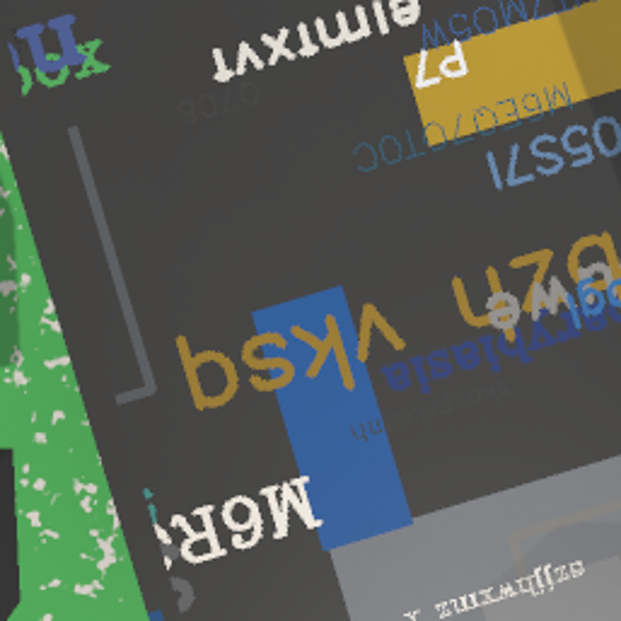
Could you work out the distance between the book at pixel (x=503, y=134) and point (x=588, y=264)?
2.5 cm
Could you work out the distance between point (x=469, y=107) and point (x=349, y=525)?
6.9 cm
Could you work out the distance between point (x=397, y=211) and point (x=37, y=356)?
6.9 cm
Could you work out the distance between point (x=614, y=537) and point (x=353, y=95)?
8.2 cm
Which object has the greater depth, the book at pixel (x=503, y=134) or point (x=37, y=356)?
point (x=37, y=356)
Estimate how far from the lens point (x=353, y=95) is.
14.9 cm
What's the range from the camera to point (x=614, y=537)?
15.6 cm
From the camera, how far is point (x=469, y=107)?
14.8 cm
